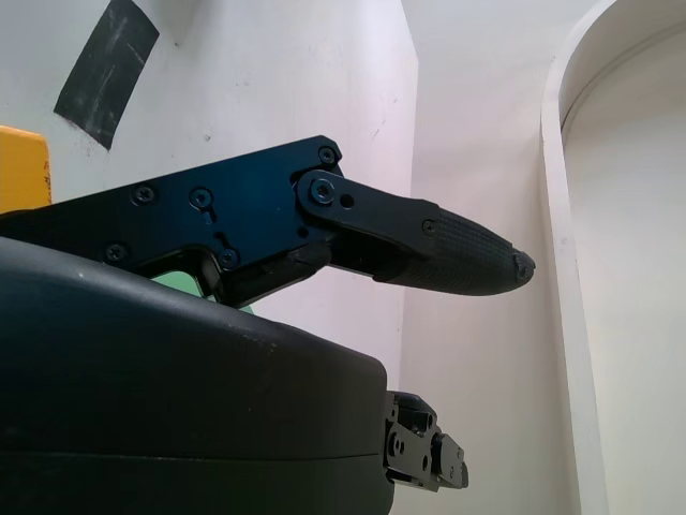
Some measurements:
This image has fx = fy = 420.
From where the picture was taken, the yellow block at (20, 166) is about thirteen centimetres away.
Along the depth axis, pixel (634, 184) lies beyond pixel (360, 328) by twenty-four centimetres.
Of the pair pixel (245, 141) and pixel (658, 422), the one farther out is pixel (658, 422).
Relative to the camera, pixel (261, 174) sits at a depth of nine centimetres.
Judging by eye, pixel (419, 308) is seventy-three centimetres from the camera.
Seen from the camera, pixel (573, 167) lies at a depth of eighty-one centimetres.
